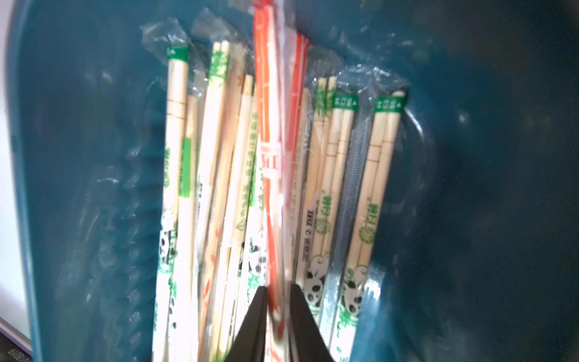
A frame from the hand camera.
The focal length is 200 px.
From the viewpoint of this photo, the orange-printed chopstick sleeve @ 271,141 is 8.0 centimeters away.
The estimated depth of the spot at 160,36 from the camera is 8.1 centimeters.
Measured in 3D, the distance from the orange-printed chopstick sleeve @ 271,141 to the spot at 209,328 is 11.0 centimeters.
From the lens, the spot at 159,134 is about 11.3 centimeters away.
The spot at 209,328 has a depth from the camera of 11.9 centimeters.
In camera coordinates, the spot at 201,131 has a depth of 9.5 centimeters.
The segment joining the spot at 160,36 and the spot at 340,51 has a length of 7.1 centimeters.
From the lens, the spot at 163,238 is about 10.5 centimeters away.
